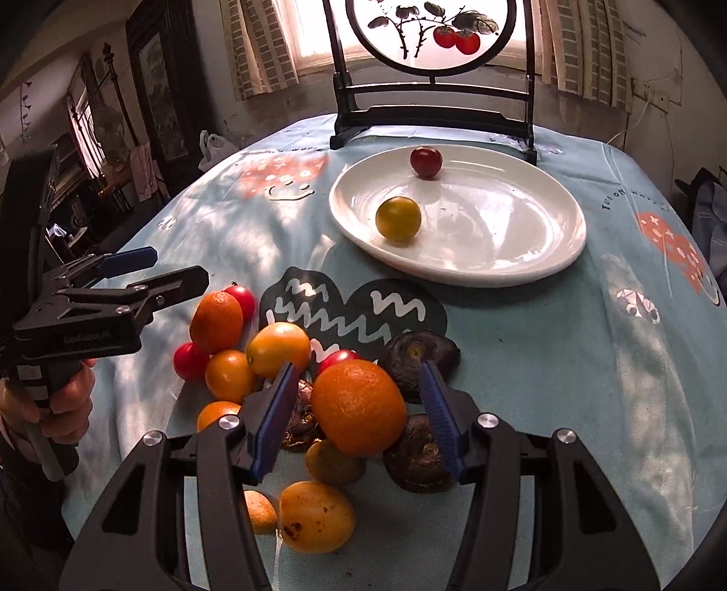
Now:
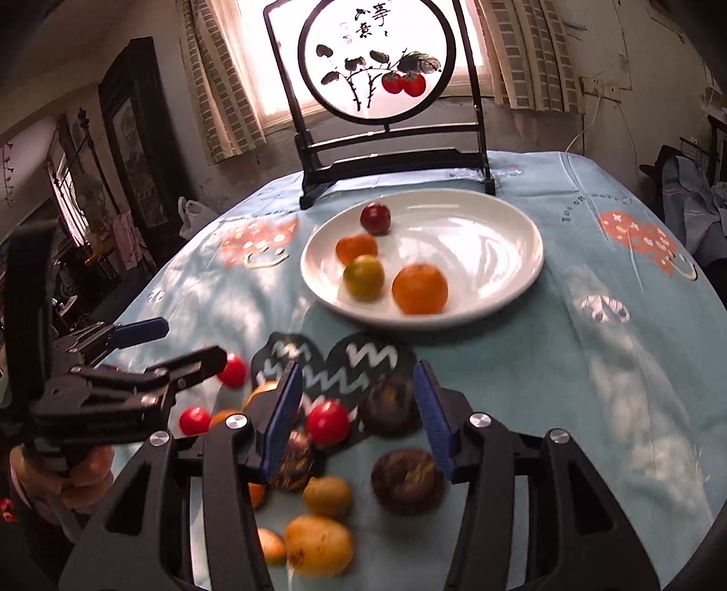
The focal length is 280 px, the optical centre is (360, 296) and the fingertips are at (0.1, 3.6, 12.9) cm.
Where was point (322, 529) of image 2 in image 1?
[324, 500]
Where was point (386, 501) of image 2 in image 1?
[398, 475]
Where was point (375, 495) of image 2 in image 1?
[386, 467]
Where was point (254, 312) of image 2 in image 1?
[270, 245]
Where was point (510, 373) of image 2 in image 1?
[541, 350]
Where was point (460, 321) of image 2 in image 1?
[500, 283]
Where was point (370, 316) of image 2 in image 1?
[401, 260]
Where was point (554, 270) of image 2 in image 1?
[593, 253]
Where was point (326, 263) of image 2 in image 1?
[357, 202]
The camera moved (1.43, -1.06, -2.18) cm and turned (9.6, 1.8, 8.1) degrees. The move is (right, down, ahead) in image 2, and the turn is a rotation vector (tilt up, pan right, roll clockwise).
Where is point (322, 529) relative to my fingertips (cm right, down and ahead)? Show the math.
In image 1: (324, 500)
Lens distortion: too large to triangulate
Estimated depth: about 10.3 cm
Right of the camera: about -1.9 cm
Down from the camera: about 11.7 cm
Offset = (right, down, depth) - fingertips = (-1.9, 11.7, 10.3) - (0.1, 3.6, 12.9) = (-2.0, 8.1, -2.6) cm
If I closed now, would that point be between the fingertips? no
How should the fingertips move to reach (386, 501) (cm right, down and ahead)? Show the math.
In image 1: (398, 475)
Lens distortion: too large to triangulate
Estimated depth: about 11.9 cm
Right of the camera: about 1.4 cm
Down from the camera: about 10.9 cm
Offset = (right, down, depth) - fingertips = (1.4, 10.9, 11.9) - (0.1, 3.6, 12.9) = (1.3, 7.3, -1.0) cm
If I closed now, would that point be between the fingertips? no
